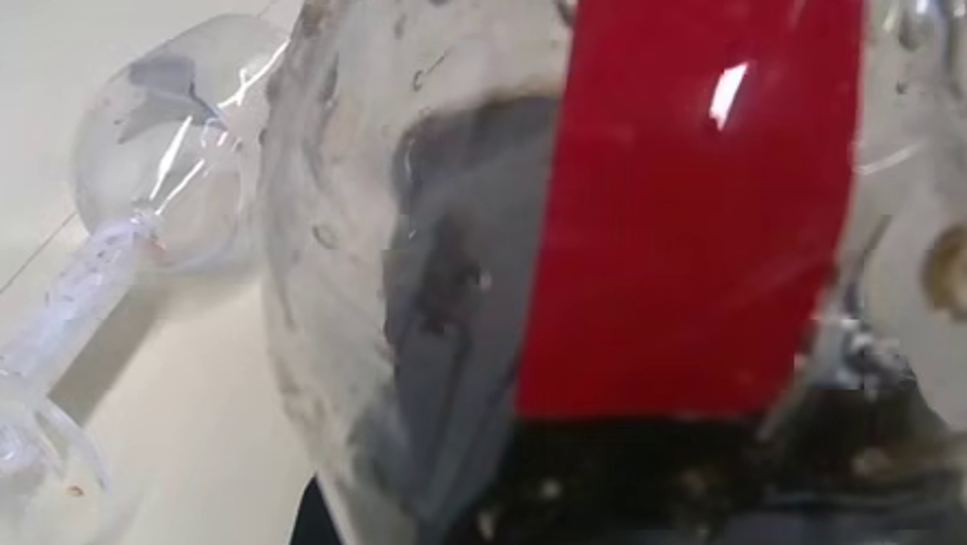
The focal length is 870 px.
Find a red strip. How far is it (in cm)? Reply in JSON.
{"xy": [712, 103], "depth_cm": 6.3}
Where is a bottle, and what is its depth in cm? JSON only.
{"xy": [685, 406], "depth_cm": 6.4}
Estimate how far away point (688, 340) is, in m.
0.064
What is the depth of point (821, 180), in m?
0.063
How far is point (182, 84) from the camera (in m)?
0.258
